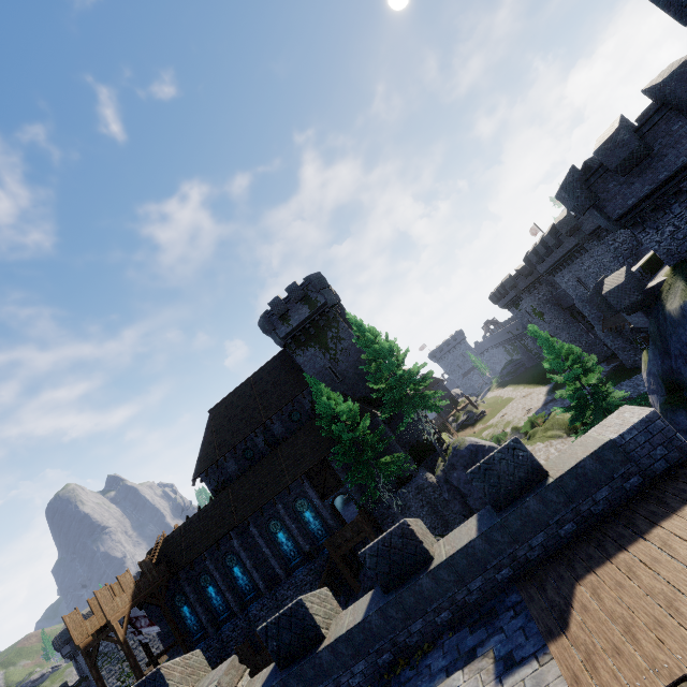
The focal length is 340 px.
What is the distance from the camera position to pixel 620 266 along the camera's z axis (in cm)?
3200

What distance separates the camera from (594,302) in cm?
2231

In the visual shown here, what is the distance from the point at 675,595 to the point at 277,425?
30.8m

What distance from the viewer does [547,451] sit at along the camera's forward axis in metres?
29.1

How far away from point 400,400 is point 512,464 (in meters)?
18.9

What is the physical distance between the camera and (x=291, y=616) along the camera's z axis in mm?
7750

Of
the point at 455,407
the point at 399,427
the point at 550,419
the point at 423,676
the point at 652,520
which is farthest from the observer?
the point at 455,407

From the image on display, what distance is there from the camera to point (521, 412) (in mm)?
50875

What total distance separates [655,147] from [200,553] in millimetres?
40129

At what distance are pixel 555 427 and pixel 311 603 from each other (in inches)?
1224

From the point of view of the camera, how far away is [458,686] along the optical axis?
5570 millimetres

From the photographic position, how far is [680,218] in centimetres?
1600

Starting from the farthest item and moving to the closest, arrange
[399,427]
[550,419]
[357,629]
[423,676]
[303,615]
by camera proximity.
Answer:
[550,419] > [399,427] > [303,615] > [357,629] > [423,676]

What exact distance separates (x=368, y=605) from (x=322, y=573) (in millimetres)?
23562

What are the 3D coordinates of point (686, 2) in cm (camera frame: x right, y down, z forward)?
(657, -653, 658)

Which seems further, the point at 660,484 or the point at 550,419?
the point at 550,419

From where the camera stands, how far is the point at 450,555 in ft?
23.0

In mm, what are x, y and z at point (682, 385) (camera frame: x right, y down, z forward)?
(16314, 2043, 16547)

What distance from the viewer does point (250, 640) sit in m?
27.9

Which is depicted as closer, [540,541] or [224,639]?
[540,541]

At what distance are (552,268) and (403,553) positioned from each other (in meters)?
42.2

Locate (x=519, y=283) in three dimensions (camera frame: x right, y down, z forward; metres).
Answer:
(26.57, -9.02, 52.00)

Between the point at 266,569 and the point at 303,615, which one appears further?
the point at 266,569
